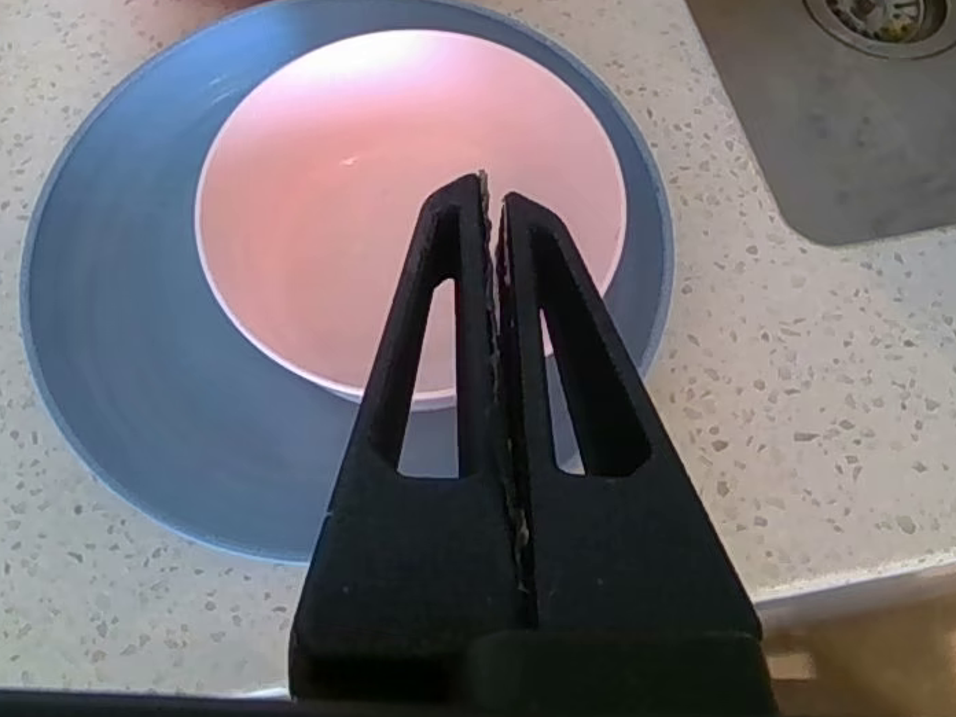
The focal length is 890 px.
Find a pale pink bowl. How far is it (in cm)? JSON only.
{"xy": [367, 157], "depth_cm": 29.2}
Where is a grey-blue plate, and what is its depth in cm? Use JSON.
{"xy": [120, 363], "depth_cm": 26.8}
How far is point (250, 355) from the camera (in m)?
0.28
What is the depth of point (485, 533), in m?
0.08
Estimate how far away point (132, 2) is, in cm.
35.6
